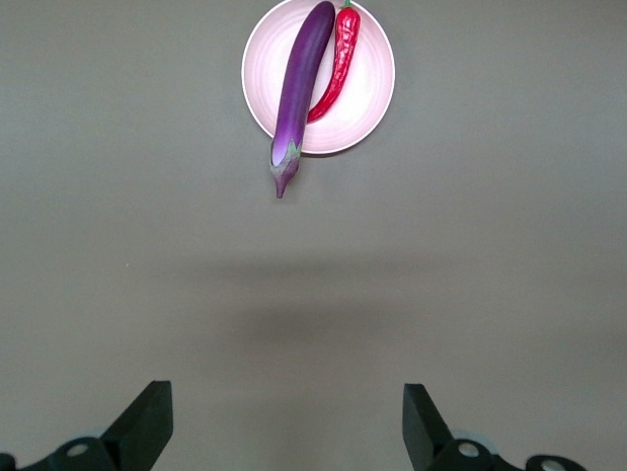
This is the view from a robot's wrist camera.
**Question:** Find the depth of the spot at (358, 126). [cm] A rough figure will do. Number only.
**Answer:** 53

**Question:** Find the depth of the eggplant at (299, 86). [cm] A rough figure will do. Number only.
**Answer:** 49

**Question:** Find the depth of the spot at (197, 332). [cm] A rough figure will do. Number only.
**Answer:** 58

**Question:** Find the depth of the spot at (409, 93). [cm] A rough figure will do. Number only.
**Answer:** 53

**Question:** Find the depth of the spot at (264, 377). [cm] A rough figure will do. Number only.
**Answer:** 59

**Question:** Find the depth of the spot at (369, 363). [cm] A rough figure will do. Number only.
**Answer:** 59

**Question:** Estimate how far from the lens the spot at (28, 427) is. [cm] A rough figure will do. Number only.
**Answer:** 60

